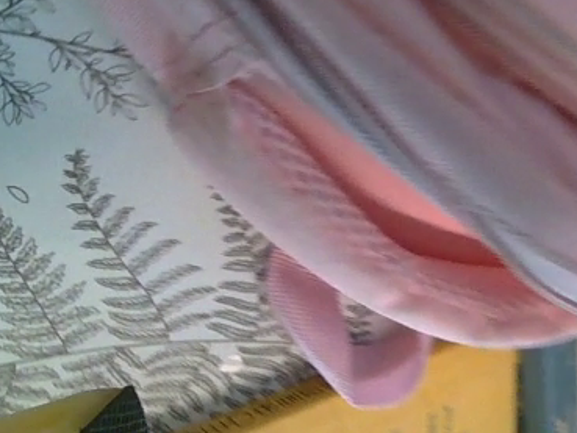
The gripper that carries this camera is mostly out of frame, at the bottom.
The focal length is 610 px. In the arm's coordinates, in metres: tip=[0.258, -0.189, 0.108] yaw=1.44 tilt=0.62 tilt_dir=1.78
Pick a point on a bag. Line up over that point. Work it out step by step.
Bag: pixel (422, 180)
Where the gripper would land: (201, 257)
Gap right in the image ≈ 0.027 m
Gap up in the image ≈ 0.029 m
Image right, in the arm's axes = (cos(yaw), sin(yaw)) = (cos(1.44), sin(1.44)) = (0.130, 0.991)
Image up, in the arm's axes = (-sin(yaw), cos(yaw)) = (-0.991, 0.130)
Move = gap right × image right + gap up × image up = 0.027 × (0.130, 0.991) + 0.029 × (-0.991, 0.130) = (-0.025, 0.031) m
Target = tip + move = (0.258, -0.189) + (-0.025, 0.031) = (0.233, -0.158) m
Length of the move = √((-0.025)² + 0.031²) = 0.040 m
Lined up before the move (within 0.02 m)? 0.040 ≥ 0.02, so no
